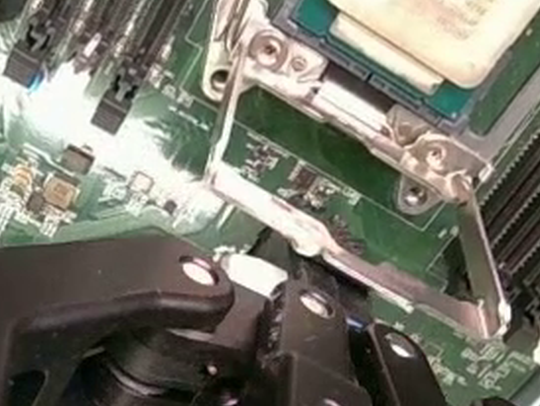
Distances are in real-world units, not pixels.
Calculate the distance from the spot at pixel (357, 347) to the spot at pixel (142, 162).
Roughly 8.4 cm.

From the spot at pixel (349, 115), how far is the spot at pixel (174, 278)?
I'd say 8.6 cm.

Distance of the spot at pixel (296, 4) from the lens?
17.6 cm from the camera.

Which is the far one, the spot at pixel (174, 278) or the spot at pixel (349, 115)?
The spot at pixel (349, 115) is farther.

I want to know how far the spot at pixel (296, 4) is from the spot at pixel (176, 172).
Estimated: 4.9 cm.

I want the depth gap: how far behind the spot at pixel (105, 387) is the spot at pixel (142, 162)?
My estimate is 8.8 cm.

